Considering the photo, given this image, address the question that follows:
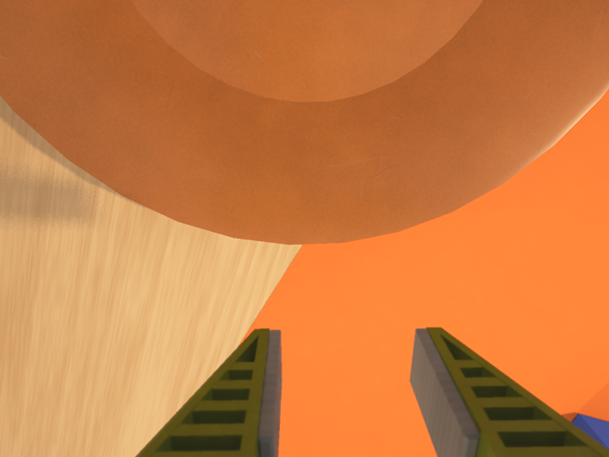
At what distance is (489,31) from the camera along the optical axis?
0.136 metres

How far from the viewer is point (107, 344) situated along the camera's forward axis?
7.19 inches

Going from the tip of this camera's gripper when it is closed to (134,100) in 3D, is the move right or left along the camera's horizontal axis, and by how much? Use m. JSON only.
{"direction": "left", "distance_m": 0.067}

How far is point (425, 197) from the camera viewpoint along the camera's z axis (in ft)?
0.486

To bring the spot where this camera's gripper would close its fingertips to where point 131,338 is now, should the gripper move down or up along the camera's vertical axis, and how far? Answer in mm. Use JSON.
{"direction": "down", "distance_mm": 23}

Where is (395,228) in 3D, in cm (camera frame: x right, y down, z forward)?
(3.4, 0.0, 15.1)

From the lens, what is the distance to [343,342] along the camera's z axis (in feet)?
0.614

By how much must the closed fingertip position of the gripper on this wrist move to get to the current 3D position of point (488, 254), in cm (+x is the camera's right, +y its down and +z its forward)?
(7.1, -1.6, 8.7)

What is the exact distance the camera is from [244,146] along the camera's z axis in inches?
5.63

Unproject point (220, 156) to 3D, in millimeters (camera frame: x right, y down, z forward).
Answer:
(-30, -26, 143)

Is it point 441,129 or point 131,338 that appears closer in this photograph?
point 441,129

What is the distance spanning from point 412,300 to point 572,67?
0.106 meters

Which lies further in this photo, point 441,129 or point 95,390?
point 95,390

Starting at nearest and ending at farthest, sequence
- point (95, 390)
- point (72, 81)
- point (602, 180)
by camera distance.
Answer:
point (72, 81)
point (602, 180)
point (95, 390)

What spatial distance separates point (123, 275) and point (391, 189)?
11.7 cm

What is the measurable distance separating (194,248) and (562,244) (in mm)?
158

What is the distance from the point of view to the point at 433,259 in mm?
173

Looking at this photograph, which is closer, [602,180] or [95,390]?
[602,180]

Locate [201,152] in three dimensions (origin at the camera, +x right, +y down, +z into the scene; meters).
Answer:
(-0.037, -0.027, 0.142)

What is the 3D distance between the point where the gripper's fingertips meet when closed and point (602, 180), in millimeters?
145

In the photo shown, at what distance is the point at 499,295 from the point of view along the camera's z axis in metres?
0.181

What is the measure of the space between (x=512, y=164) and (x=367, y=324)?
0.091 meters

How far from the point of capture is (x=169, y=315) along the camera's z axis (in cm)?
17.8

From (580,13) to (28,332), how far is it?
0.248m

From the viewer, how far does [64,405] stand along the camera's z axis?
7.64 inches

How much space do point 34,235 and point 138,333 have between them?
59 millimetres

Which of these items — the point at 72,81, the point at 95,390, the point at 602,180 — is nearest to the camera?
the point at 72,81
